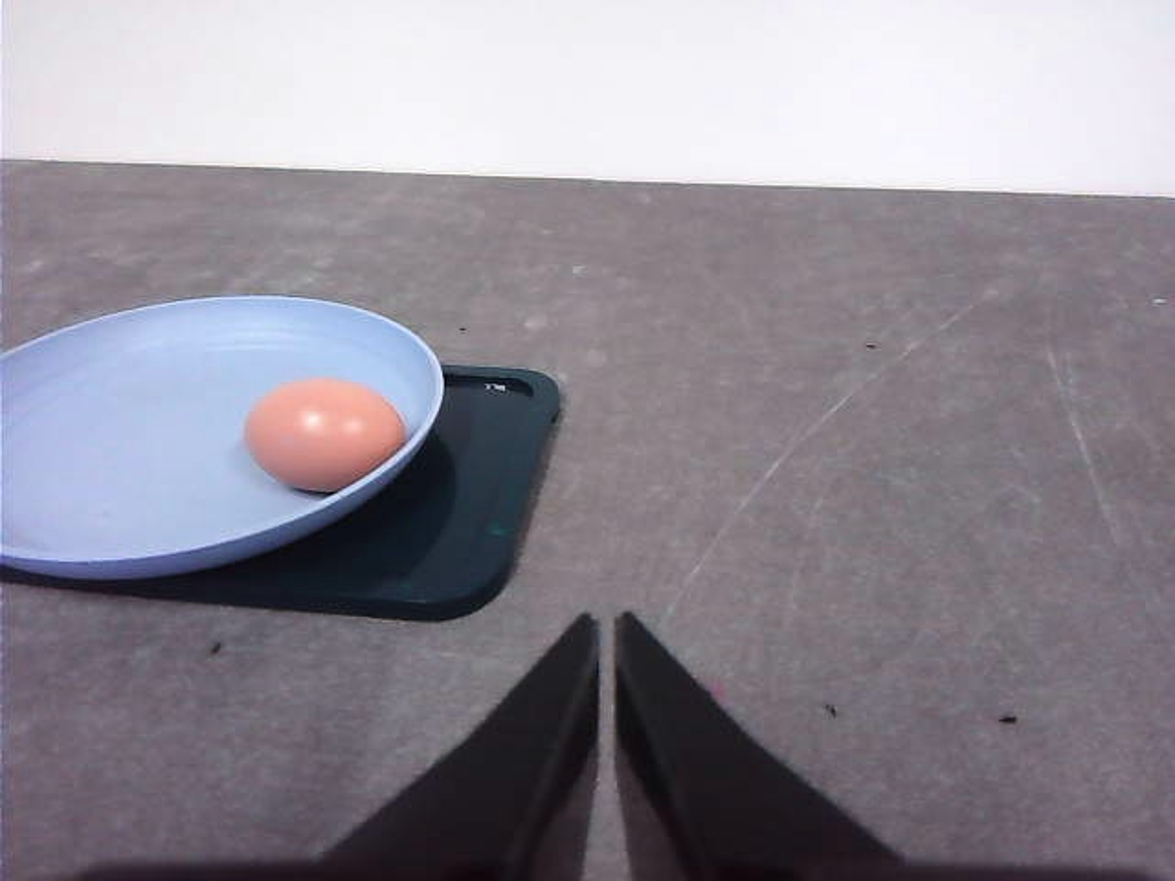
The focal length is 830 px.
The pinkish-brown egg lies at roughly 30 centimetres from the camera.
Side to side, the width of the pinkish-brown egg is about 5 centimetres.
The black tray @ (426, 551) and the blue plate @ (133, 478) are 13 centimetres apart.
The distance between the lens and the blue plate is 33 centimetres.
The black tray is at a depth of 30 centimetres.
